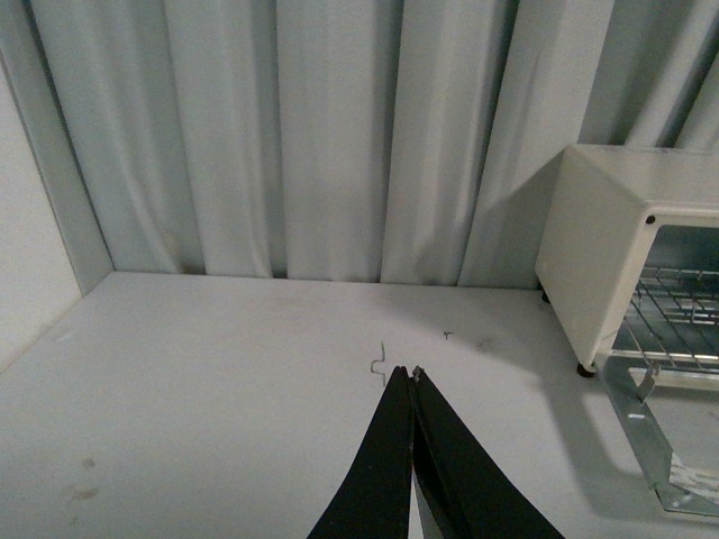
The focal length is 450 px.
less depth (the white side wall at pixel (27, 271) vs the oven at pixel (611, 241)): The oven.
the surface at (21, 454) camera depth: 39 centimetres.
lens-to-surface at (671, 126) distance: 52 centimetres.
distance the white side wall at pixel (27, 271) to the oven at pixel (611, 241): 61 centimetres.
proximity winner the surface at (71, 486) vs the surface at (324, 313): The surface at (71, 486).
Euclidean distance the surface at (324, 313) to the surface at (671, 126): 47 centimetres.
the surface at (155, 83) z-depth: 51 centimetres.
